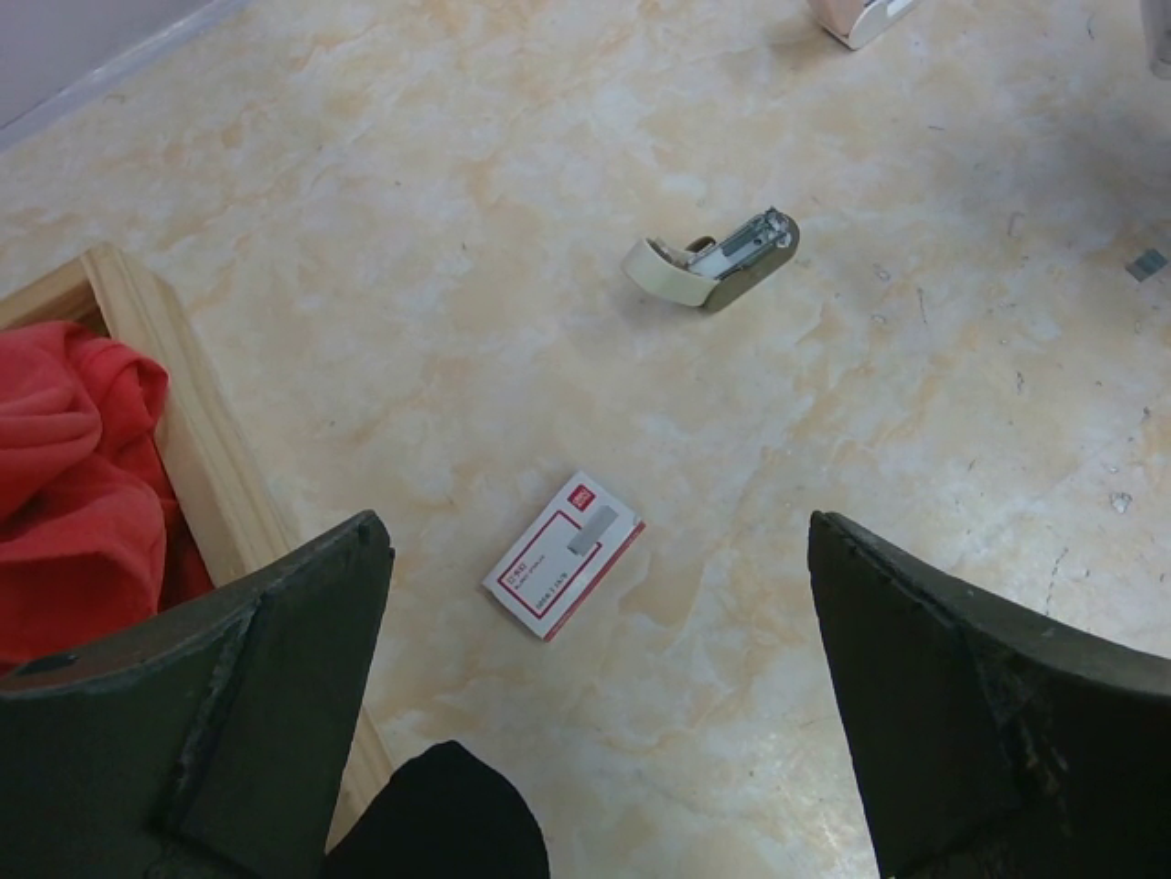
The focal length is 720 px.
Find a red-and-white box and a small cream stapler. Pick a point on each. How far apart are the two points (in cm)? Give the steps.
Red-and-white box: at (582, 531), depth ≈ 32.0 cm
Small cream stapler: at (705, 275), depth ≈ 33.4 cm
Difference in the image plane ≈ 13.1 cm
Depth difference = 33.4 − 32.0 = 1.4 cm
Distance = √(difference in the image plane² + depth difference²) = √(13.1² + 1.4²) = 13.2 cm
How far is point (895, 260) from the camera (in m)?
0.35
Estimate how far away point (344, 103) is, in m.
0.42
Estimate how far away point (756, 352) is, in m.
0.35
